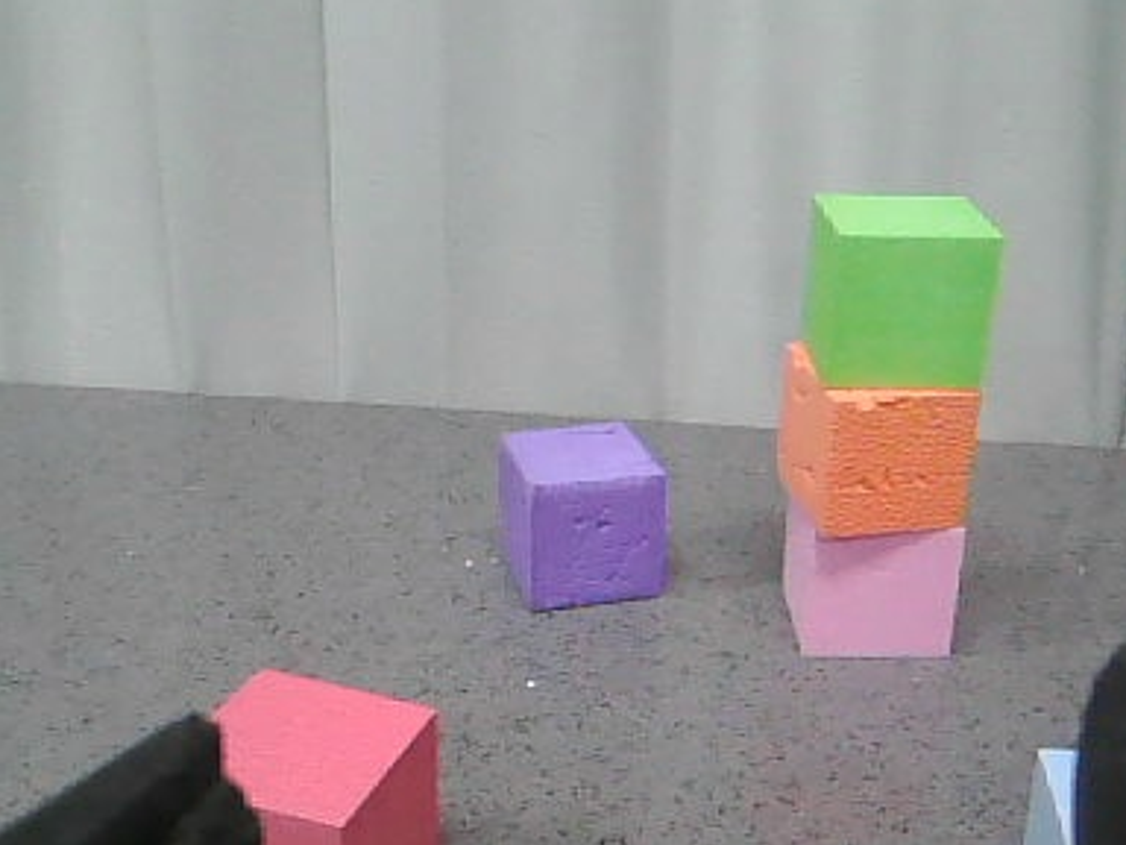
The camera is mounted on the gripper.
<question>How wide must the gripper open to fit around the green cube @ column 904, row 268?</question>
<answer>7.1 centimetres.</answer>
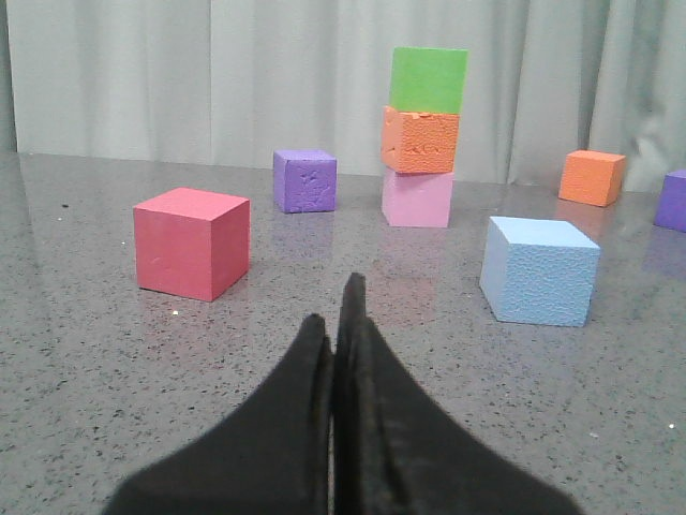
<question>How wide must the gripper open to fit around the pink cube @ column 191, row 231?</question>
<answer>8.0 centimetres.</answer>
